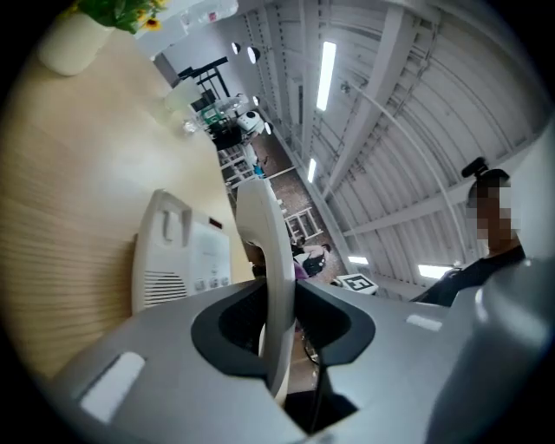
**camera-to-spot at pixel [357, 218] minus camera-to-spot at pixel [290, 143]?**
Roughly -1.40 meters.

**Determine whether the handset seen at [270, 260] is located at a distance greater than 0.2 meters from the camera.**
no

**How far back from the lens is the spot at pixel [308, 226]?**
4.67 meters, roughly.

